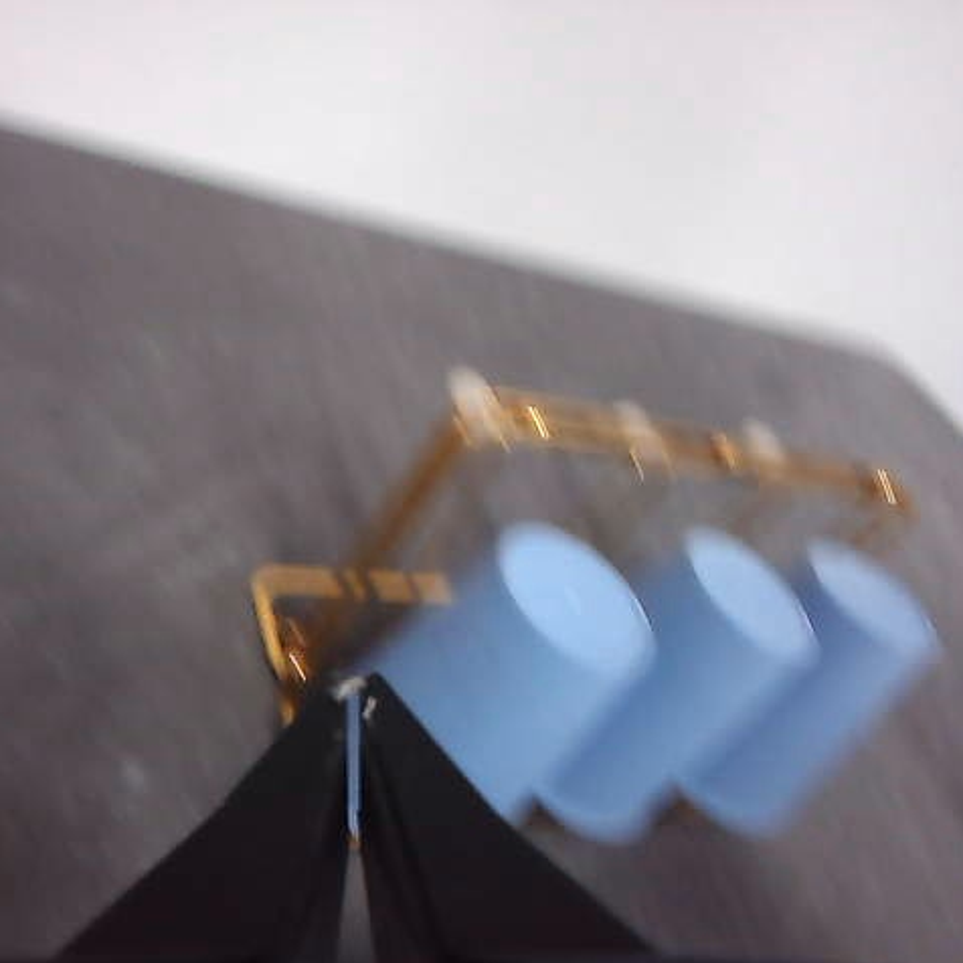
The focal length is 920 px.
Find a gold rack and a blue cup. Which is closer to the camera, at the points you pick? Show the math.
Gold rack: pixel (506, 419), depth ≈ 30.8 cm
Blue cup: pixel (874, 632), depth ≈ 35.6 cm
Comparison: 30.8 < 35.6
Closer to the camera: gold rack
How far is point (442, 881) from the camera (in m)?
0.075
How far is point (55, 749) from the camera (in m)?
0.346
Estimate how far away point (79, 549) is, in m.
0.412
